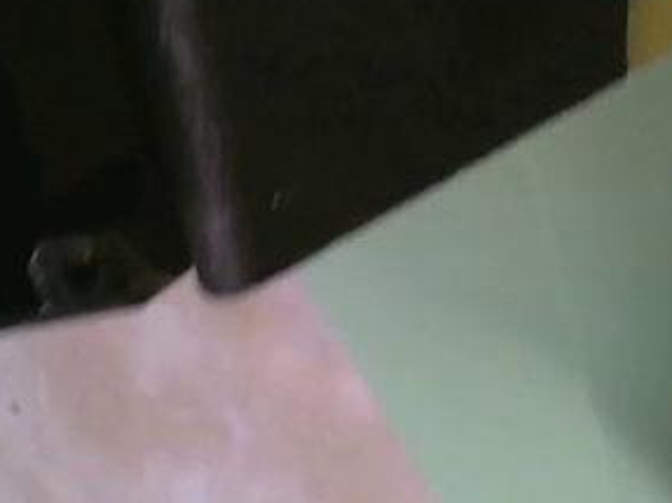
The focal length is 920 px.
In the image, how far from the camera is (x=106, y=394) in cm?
19.6

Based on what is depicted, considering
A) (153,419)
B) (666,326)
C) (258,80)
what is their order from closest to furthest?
1. (258,80)
2. (666,326)
3. (153,419)

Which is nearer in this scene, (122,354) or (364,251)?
(364,251)

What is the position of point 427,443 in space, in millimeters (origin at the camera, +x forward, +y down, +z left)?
(137, 29, -14)

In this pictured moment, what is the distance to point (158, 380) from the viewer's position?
0.597 ft

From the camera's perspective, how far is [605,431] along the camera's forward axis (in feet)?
0.379

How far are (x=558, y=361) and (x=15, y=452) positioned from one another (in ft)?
0.517

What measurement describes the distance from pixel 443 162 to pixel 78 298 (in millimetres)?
27

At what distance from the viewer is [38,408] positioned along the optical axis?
0.712 feet

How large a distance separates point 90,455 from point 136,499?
0.018 m

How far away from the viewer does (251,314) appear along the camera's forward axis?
160 mm

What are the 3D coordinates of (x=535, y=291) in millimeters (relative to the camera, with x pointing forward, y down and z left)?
(120, 5, -26)

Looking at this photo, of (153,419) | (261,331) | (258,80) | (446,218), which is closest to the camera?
(258,80)

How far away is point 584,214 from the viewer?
0.113 meters

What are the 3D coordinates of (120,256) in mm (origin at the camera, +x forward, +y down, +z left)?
(63, 0, 14)

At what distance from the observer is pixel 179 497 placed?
184mm

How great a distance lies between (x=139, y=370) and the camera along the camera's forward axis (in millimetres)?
186

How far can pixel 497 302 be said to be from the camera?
0.408 ft

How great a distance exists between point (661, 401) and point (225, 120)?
0.076 metres

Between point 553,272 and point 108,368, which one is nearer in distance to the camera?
point 553,272

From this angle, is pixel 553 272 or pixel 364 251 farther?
pixel 364 251

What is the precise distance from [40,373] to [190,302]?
0.062 metres
